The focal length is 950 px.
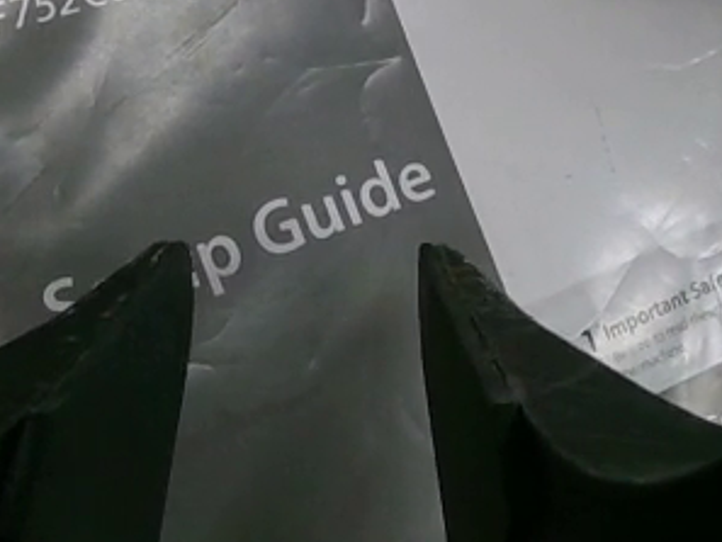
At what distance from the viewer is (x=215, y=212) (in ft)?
0.54

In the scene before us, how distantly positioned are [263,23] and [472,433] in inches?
3.89

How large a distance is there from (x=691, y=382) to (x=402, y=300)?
6.0cm

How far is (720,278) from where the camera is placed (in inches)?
7.37

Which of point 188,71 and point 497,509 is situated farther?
point 188,71

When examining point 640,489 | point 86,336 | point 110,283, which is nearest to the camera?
point 640,489

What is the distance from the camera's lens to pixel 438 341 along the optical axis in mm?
119

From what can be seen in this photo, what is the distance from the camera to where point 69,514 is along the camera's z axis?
3.37 inches

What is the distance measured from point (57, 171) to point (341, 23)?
0.185ft

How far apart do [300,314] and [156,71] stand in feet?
0.16

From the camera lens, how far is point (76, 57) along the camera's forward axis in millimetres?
159

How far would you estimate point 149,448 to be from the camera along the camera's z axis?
11.9cm

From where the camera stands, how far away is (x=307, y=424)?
16.8 cm

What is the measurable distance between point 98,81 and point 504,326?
0.09 meters

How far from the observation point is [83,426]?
8.9 centimetres

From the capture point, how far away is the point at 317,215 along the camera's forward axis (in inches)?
6.60

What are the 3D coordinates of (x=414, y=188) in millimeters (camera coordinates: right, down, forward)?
(10, -15, 172)

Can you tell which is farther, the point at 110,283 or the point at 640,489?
the point at 110,283

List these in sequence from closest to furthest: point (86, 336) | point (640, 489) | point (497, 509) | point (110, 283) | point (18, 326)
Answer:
point (640, 489) → point (497, 509) → point (86, 336) → point (110, 283) → point (18, 326)

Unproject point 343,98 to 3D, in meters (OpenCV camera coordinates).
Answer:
(-0.003, -0.031, 0.168)

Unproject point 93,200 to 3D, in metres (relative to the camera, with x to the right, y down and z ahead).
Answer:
(-0.045, -0.012, 0.158)

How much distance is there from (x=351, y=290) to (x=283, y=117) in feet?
0.11
